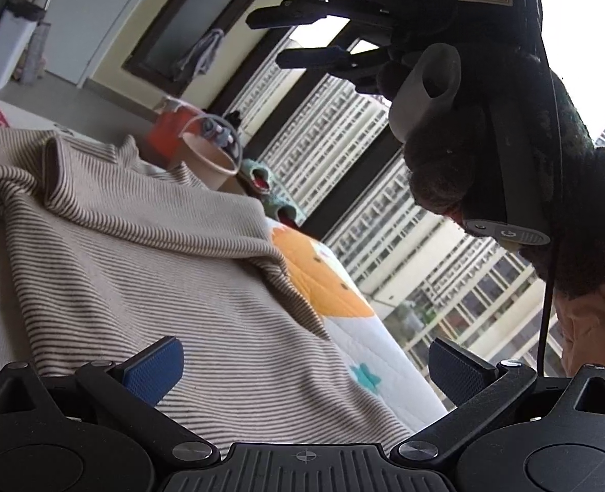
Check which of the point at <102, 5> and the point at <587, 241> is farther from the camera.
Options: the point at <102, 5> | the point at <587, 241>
the point at <102, 5>
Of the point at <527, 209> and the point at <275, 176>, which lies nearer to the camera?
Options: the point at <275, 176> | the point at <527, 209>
the point at <527, 209>
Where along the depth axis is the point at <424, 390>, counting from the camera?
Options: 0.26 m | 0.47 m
0.47 m
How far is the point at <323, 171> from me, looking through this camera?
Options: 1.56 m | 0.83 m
1.56 m
